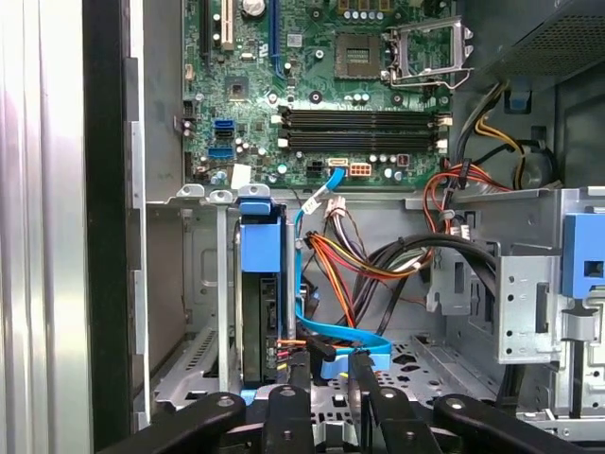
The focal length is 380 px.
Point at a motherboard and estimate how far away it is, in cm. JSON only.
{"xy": [288, 101], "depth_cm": 33.9}
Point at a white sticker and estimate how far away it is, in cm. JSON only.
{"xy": [242, 172], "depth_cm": 29.1}
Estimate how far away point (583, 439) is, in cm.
20.5
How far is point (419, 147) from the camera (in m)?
0.34
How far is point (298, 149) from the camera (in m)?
0.34
